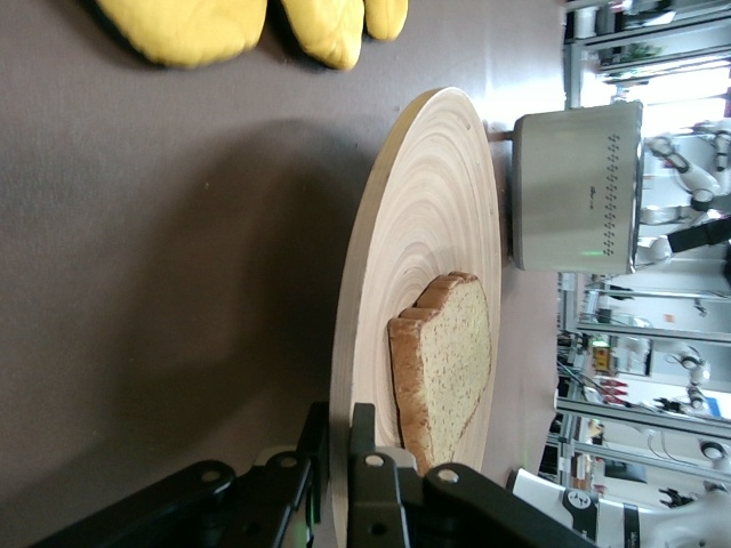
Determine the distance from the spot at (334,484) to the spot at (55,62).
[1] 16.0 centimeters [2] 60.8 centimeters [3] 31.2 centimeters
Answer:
1
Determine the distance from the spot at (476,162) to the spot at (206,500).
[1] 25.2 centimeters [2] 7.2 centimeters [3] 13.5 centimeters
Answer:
1
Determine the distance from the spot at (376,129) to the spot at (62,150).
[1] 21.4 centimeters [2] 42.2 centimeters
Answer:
1
